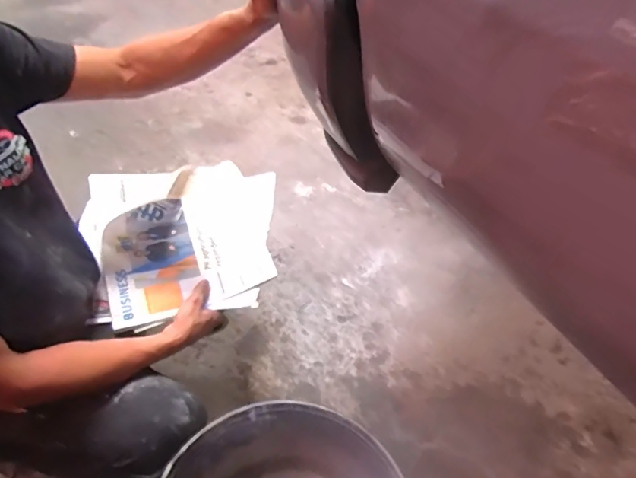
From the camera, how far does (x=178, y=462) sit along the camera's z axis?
56.9 centimetres

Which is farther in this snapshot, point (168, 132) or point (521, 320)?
point (168, 132)

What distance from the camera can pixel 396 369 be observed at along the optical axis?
101.8 centimetres

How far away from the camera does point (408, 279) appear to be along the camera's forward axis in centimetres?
119.2

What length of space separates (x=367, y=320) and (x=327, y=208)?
1.387ft

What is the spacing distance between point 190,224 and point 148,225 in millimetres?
75

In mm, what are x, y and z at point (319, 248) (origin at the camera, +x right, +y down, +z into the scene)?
(4, 26, 1281)

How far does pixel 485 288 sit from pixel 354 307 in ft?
1.057

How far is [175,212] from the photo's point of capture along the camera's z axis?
2.939 ft

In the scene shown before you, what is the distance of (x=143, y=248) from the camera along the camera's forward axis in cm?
83.6

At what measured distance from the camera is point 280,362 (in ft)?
3.399

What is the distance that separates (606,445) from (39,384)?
3.109 feet

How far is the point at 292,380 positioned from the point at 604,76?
34.14 inches

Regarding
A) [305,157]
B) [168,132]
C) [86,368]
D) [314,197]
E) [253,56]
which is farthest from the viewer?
[253,56]

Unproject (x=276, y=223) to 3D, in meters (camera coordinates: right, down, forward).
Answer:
(-0.122, -0.045, 1.351)

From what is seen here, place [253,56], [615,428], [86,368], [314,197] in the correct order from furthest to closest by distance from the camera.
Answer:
1. [253,56]
2. [314,197]
3. [615,428]
4. [86,368]

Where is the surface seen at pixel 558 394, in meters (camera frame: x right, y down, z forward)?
(0.486, 0.314, 0.952)

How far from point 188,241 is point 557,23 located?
0.725m

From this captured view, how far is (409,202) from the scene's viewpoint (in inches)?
52.71

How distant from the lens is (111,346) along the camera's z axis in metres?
0.667

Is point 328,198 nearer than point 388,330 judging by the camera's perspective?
No

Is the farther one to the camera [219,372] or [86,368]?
[219,372]

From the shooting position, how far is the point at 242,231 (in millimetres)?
884
